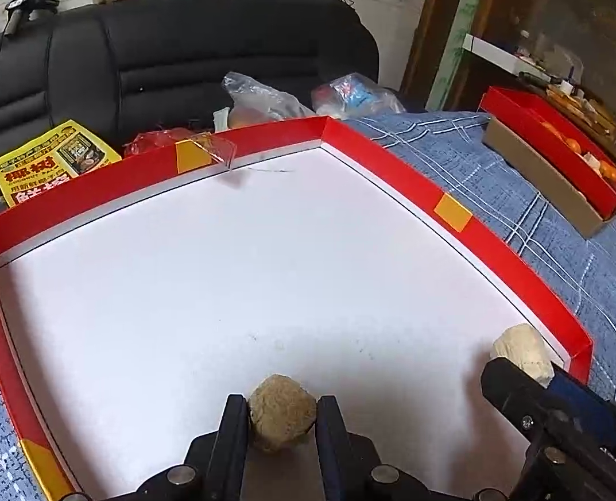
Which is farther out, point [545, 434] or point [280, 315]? Point [280, 315]
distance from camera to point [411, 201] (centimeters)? 25.4 centimetres
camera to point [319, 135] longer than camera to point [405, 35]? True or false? False
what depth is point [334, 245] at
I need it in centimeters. 20.3 centimetres
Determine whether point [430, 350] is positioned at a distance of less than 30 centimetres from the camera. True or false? True
